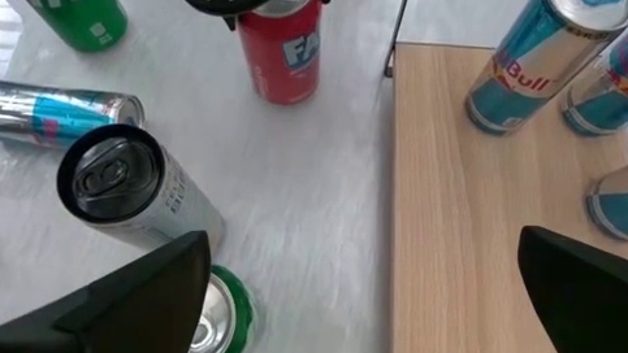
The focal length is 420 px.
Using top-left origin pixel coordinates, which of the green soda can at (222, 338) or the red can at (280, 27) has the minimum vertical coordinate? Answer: The red can
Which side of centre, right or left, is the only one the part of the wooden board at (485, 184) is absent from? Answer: Left
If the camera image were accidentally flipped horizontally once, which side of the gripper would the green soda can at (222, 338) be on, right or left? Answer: Right
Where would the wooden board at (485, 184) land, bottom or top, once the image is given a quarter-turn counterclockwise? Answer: Top
